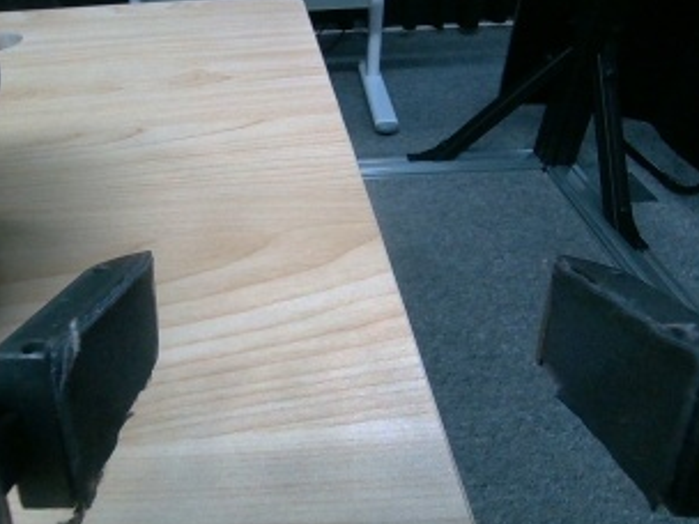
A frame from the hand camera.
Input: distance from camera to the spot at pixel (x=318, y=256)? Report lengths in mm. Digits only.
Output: 190
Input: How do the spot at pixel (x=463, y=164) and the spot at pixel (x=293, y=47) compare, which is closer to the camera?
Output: spot at pixel (x=293, y=47)
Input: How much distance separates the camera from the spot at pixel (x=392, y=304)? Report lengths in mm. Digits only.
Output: 173
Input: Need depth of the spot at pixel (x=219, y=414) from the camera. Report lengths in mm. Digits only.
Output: 138
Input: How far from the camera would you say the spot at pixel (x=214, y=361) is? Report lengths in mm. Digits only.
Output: 151
